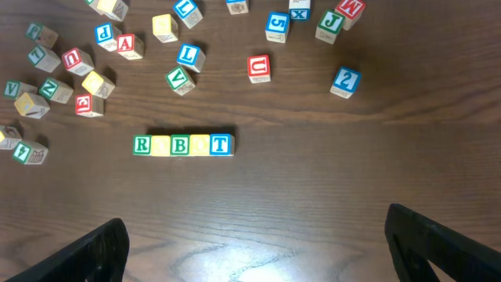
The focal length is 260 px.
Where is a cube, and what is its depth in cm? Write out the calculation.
Position in the image: (347, 79)
Edges: (335, 78), (356, 87)
Span in pixels = √((356 − 335)² + (87 − 78)²) = 23 px
Actual span ≈ 3.0 cm
Depth = focal length × actual span / span in pixels = 260 × 3.0 / 23 = 33.9 cm
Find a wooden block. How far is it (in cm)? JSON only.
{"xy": [39, 34], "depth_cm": 43.5}
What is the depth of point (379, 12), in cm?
37.4
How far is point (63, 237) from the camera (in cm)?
42.1
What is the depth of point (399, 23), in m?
0.368
